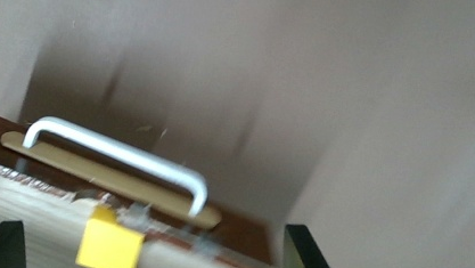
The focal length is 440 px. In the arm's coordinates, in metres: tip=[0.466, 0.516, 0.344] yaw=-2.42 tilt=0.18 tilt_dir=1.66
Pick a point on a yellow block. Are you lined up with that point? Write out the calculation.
Yellow block: pixel (109, 250)
Going straight down, the gripper lands at: (208, 46)
Error right in the picture ≈ -0.080 m
Error up in the picture ≈ -0.157 m
Picture right, in the arm's axes = (cos(yaw), sin(yaw)) = (cos(-2.42), sin(-2.42)) = (-0.751, -0.661)
Picture up, in the arm's axes = (-sin(yaw), cos(yaw)) = (0.661, -0.751)
Move = error right × picture right + error up × picture up = -0.080 × (-0.751, -0.661) + (-0.157) × (0.661, -0.751) = (-0.044, 0.171) m
Target = tip + move = (0.466, 0.516) + (-0.044, 0.171) = (0.422, 0.687) m
Length of the move = √((-0.044)² + 0.171²) = 0.177 m
Lined up (within 0.02 m)? 0.177 ≥ 0.02, so no
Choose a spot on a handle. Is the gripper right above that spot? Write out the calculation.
Handle: pixel (124, 153)
Going straight down, the gripper lands at: (208, 46)
Error right in the picture ≈ -0.063 m
Error up in the picture ≈ -0.064 m
Picture right, in the arm's axes = (cos(yaw), sin(yaw)) = (cos(-2.42), sin(-2.42)) = (-0.751, -0.661)
Picture up, in the arm's axes = (-sin(yaw), cos(yaw)) = (0.661, -0.751)
Move = error right × picture right + error up × picture up = -0.063 × (-0.751, -0.661) + (-0.064) × (0.661, -0.751) = (0.005, 0.090) m
Target = tip + move = (0.466, 0.516) + (0.005, 0.090) = (0.471, 0.606) m
Length of the move = √(0.005² + 0.090²) = 0.090 m
Lined up (within 0.02 m)? 0.090 ≥ 0.02, so no
